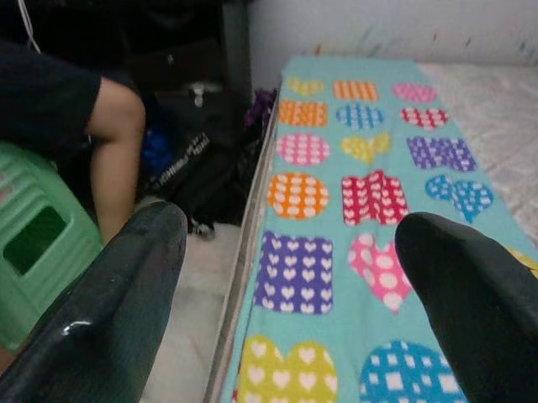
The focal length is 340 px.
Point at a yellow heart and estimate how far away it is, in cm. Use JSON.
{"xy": [303, 377], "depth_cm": 40.3}
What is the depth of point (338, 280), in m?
0.505
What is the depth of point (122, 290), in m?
0.061
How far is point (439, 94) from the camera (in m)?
1.038
